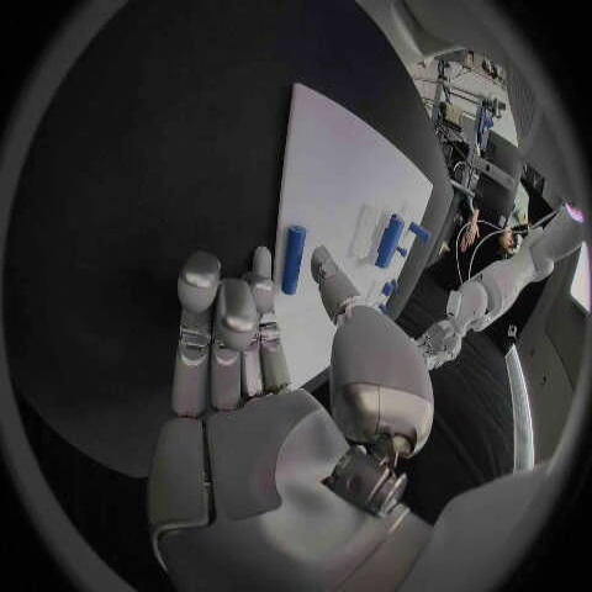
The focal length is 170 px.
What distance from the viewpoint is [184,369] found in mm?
73

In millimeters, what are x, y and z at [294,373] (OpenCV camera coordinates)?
(5, 111, 284)

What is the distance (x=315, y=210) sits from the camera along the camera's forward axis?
136 millimetres

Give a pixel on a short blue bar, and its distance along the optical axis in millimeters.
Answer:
[294,259], 132 millimeters

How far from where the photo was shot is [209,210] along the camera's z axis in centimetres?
9.4

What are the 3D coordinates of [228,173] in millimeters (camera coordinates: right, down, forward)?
(-39, -62, 89)

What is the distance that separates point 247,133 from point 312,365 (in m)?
0.32

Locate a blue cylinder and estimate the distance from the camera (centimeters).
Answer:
[392,238], 18.8 centimeters

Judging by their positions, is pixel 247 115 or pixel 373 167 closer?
pixel 247 115

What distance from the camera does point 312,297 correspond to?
0.20 m

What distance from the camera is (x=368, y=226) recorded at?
0.19 m

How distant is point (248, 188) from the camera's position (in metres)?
0.10

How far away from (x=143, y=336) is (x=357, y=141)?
23.2 centimetres

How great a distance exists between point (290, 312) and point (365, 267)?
13.4 cm

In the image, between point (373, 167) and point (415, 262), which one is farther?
point (415, 262)

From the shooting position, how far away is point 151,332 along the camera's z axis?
4.23 inches

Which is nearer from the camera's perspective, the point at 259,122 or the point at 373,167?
the point at 259,122

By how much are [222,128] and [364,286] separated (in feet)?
0.87

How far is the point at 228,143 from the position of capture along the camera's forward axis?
3.13 inches
